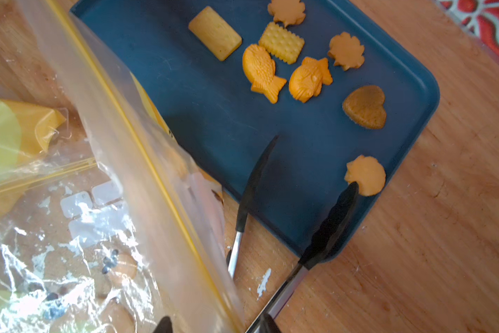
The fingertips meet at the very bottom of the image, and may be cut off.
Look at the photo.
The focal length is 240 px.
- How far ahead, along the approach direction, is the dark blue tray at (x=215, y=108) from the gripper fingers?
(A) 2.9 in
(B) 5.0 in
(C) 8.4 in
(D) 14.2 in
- (C)
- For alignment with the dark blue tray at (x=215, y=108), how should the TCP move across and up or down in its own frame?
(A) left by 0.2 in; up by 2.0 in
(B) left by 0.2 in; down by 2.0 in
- (A)
